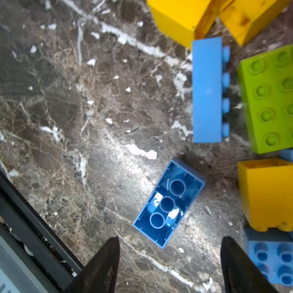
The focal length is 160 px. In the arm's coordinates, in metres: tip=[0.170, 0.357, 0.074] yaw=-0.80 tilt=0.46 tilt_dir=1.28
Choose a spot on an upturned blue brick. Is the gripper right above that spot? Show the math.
Upturned blue brick: pixel (168, 203)
Where the gripper would land: (178, 215)
Error right in the picture ≈ -0.008 m
Error up in the picture ≈ 0.008 m
Picture right, in the arm's axes = (cos(yaw), sin(yaw)) = (cos(-0.80), sin(-0.80)) = (0.697, -0.717)
Picture up, in the arm's axes = (-sin(yaw), cos(yaw)) = (0.717, 0.697)
Move = error right × picture right + error up × picture up = -0.008 × (0.697, -0.717) + 0.008 × (0.717, 0.697) = (0.000, 0.011) m
Target = tip + move = (0.170, 0.357) + (0.000, 0.011) = (0.170, 0.368) m
Distance to move = √(0.000² + 0.011²) = 0.011 m
Lined up (within 0.02 m)? 0.011 < 0.02, so yes
